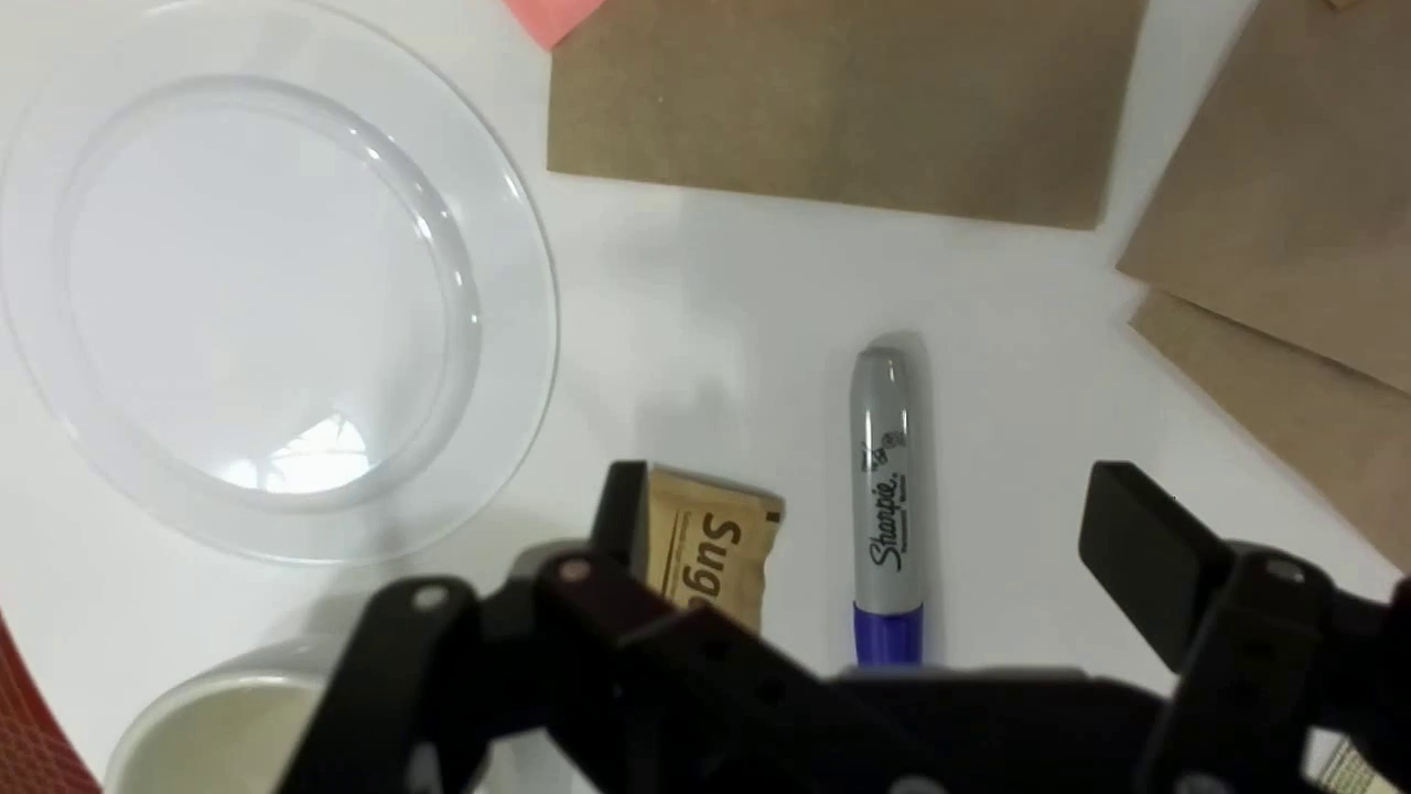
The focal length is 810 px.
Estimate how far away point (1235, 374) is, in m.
0.24
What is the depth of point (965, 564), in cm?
26.7
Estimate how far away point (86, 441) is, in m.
0.28
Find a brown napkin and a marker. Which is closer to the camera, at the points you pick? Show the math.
Brown napkin: pixel (933, 106), depth ≈ 22.2 cm
Marker: pixel (889, 597), depth ≈ 25.1 cm
Comparison: 22.2 < 25.1
Answer: brown napkin
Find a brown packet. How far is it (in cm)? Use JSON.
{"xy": [712, 522], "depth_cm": 26.5}
